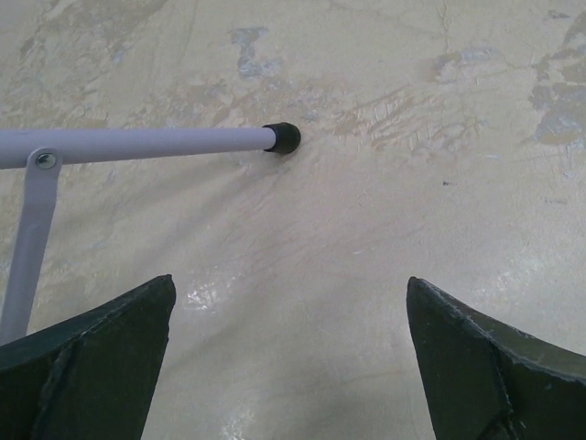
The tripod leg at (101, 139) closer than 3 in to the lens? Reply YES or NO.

NO.

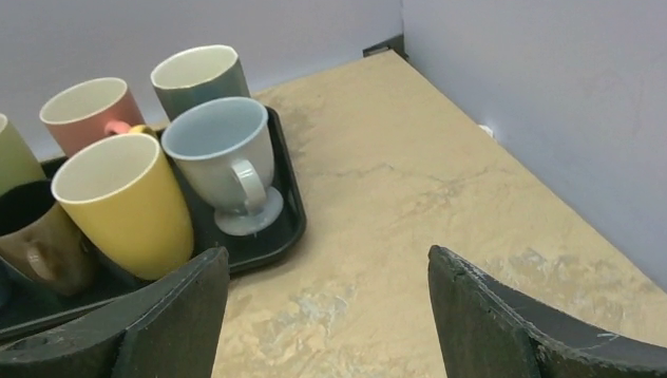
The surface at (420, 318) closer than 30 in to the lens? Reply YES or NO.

YES.

